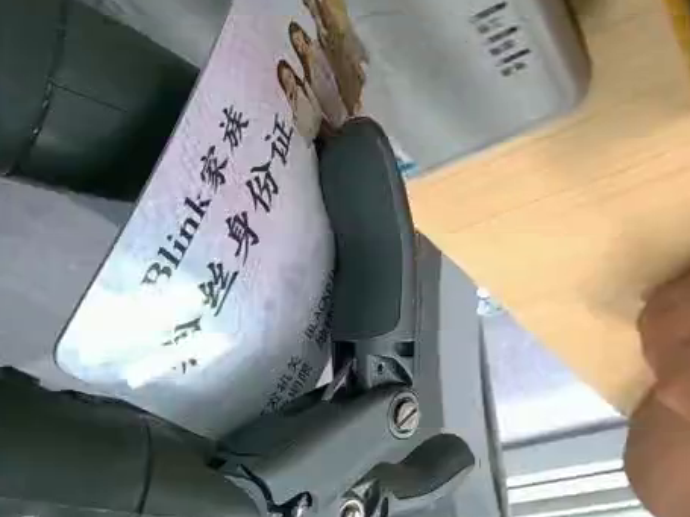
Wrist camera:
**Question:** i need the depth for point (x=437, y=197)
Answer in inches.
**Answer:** 10.5 in

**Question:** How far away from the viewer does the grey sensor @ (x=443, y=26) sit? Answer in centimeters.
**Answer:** 15.7 cm

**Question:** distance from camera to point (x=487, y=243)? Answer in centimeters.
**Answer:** 29.8 cm

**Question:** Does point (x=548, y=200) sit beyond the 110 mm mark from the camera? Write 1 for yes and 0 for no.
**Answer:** 1

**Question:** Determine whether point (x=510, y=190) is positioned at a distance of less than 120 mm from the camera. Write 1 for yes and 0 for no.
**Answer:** 0

